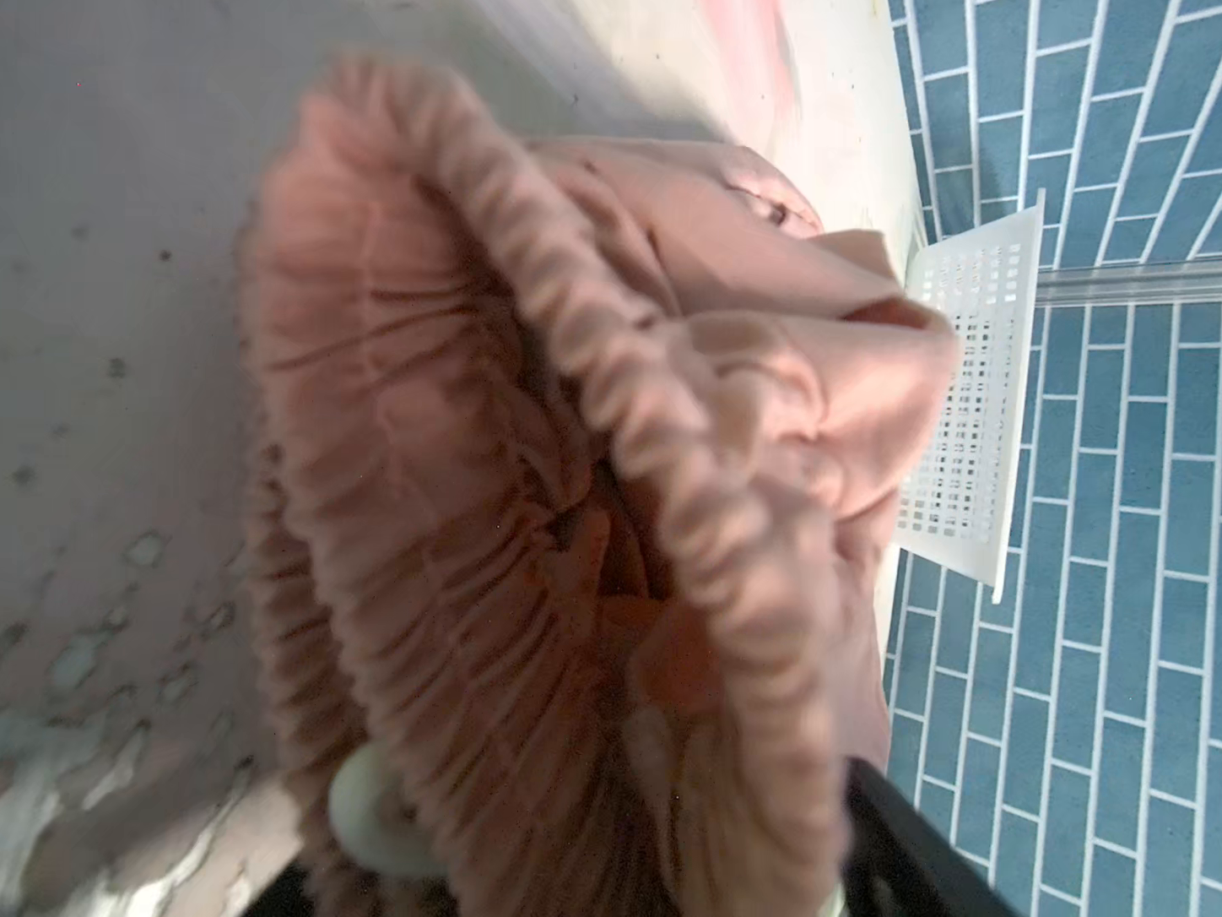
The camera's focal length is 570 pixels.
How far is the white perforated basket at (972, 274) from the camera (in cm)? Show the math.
Actual size ≈ 29.5 cm
Opposite edges: (943, 564), (977, 227)
Size in the image = √((977 - 943)² + (564 - 227)²) = 339 px
Depth = focal length × actual size / size in the image = 570 × 29.5 / 339 = 49.6 cm
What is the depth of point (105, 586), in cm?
7.9
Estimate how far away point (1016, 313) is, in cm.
49.4
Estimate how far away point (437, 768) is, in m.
0.068
